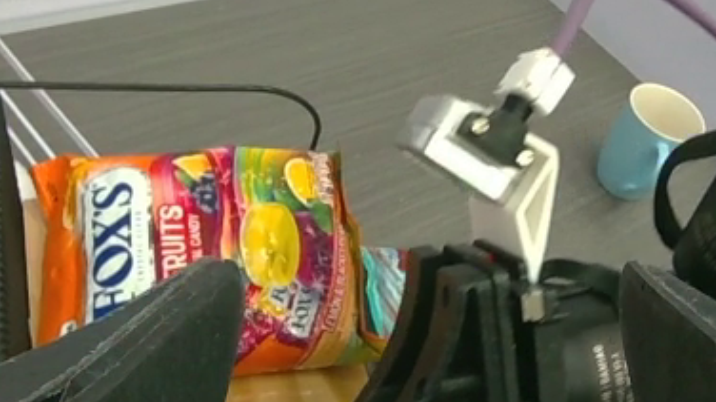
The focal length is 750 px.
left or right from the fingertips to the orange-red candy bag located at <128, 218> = Left
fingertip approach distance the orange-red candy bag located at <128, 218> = 13.5cm
